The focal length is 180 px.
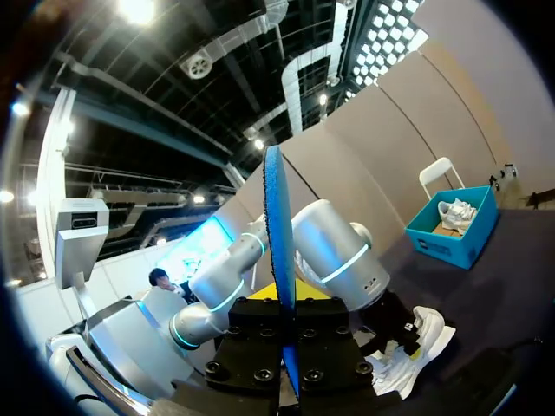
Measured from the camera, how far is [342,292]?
25.6 cm

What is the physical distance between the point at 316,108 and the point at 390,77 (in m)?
4.55

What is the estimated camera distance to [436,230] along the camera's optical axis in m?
0.70

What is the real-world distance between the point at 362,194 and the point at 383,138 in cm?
68.5

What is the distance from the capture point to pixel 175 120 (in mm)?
3461

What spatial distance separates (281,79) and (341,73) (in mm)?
2314

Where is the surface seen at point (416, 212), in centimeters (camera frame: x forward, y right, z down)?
(172.1, 144.2, -0.5)

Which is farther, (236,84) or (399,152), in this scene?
(236,84)

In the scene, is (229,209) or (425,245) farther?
(229,209)

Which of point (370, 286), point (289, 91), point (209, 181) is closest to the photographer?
point (370, 286)

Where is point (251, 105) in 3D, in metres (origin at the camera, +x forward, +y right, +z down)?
(4.733, -1.174, -3.256)

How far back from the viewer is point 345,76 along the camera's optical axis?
4.62m

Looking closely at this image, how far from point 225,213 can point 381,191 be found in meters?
1.84

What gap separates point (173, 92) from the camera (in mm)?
2757

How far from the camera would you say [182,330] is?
0.37m

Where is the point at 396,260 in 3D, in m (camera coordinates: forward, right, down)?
(0.800, 0.547, 0.242)

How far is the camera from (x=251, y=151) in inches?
231.28

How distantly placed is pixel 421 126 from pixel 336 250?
211.3 cm

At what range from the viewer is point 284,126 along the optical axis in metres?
5.85

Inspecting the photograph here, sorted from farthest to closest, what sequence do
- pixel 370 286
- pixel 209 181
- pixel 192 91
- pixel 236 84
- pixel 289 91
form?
pixel 209 181, pixel 289 91, pixel 236 84, pixel 192 91, pixel 370 286

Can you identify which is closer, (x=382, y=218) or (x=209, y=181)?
(x=382, y=218)

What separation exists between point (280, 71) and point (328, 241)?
17.111 ft

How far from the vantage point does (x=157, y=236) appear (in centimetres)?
501.2
